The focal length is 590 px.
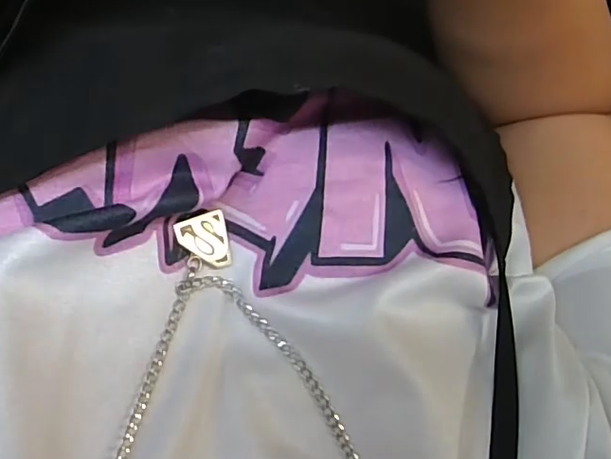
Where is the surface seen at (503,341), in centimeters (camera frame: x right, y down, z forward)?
(7.3, 4.2, 19.9)

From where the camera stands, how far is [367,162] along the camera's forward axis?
0.641 ft

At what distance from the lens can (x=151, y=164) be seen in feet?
0.57

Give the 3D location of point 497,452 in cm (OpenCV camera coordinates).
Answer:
(6.9, 7.5, 17.9)

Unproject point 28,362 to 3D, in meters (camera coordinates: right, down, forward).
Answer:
(-0.072, 0.039, 0.145)

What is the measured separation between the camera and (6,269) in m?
0.14

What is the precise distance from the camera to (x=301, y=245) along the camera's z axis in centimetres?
19.1

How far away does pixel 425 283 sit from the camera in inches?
7.26

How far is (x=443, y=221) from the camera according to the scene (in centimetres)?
20.0

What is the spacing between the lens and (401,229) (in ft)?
0.64

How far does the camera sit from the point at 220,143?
17.9cm

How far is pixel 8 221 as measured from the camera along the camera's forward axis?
6.29 inches
